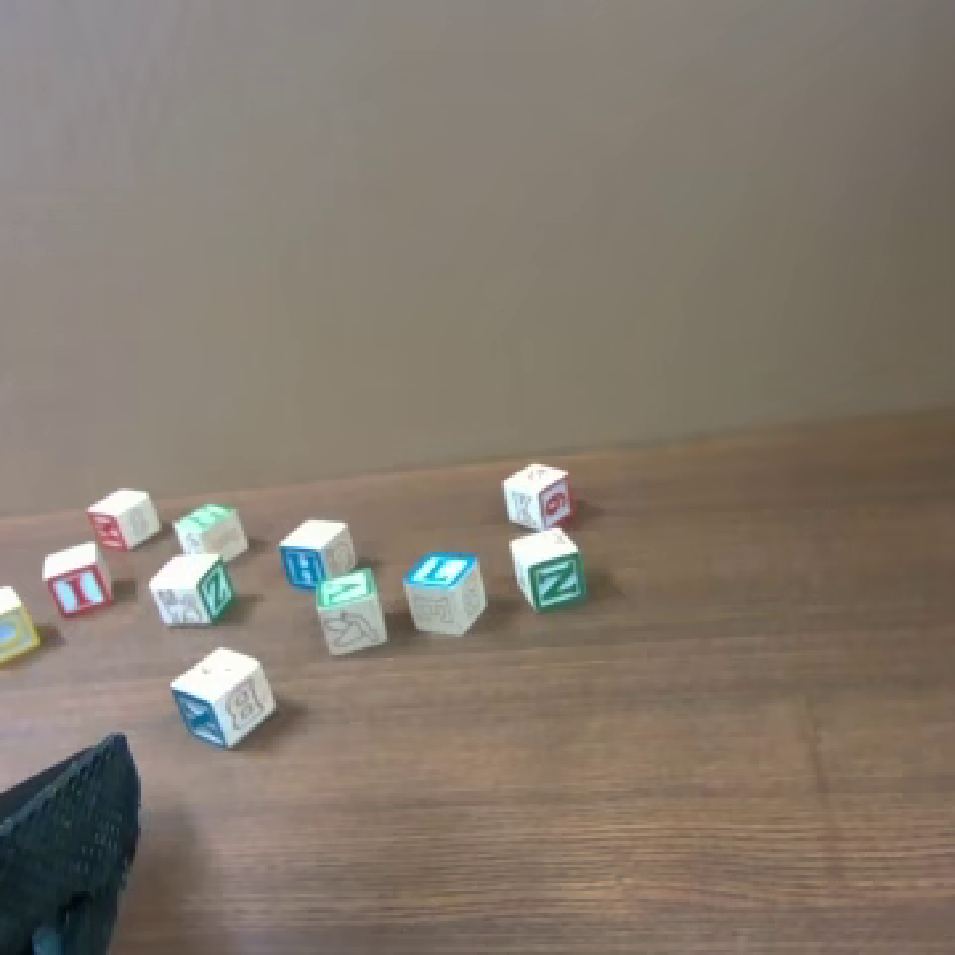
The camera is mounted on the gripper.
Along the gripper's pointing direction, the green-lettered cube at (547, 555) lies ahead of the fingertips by 32 centimetres.
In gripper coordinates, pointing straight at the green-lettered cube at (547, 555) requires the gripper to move down.
